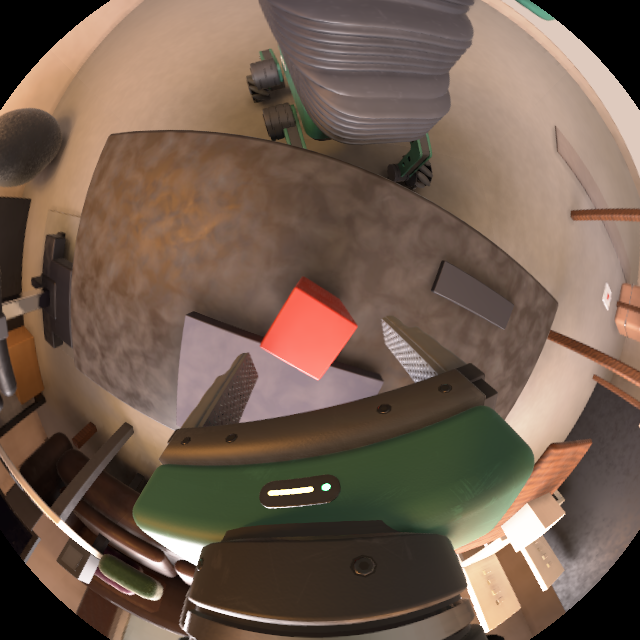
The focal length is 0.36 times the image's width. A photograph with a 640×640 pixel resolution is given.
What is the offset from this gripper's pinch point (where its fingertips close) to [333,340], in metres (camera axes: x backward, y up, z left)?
(-0.003, 0.007, -0.013)

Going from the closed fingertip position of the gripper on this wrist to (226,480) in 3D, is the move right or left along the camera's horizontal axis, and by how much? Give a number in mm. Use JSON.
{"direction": "left", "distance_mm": 23}

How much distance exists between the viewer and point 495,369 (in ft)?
1.155

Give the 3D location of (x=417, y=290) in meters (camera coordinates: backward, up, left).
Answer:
(-0.310, 0.043, -0.141)

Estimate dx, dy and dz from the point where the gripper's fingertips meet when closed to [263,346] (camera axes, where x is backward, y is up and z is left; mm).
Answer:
(-3, 1, 45)

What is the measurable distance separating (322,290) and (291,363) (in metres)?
0.112

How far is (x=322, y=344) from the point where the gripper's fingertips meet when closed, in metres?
0.006

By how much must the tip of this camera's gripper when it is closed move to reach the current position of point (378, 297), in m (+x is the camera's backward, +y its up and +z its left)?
(-0.127, 0.055, -0.083)

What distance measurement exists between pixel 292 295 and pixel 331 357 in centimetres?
6.1

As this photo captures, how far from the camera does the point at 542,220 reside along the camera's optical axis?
65.9cm

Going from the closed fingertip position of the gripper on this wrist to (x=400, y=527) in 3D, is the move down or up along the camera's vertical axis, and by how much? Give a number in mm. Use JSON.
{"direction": "down", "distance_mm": 16}

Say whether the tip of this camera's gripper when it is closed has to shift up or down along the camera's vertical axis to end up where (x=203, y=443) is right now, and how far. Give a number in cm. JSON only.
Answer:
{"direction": "down", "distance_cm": 1.9}

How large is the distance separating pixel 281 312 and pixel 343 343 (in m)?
0.056

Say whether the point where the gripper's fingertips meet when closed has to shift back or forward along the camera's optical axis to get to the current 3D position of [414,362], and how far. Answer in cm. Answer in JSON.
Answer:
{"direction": "back", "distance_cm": 6.6}

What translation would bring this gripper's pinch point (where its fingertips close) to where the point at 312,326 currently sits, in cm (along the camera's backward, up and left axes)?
(0.0, 1.8, 0.4)

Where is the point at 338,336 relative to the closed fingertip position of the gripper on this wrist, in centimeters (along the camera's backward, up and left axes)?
(-0.2, 1.0, -1.7)

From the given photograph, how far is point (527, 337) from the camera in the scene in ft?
1.113

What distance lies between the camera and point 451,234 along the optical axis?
290mm

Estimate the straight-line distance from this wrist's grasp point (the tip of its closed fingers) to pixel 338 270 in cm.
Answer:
14.9

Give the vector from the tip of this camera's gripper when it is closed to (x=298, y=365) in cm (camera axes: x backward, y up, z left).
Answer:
(-0.8, -1.5, 1.6)
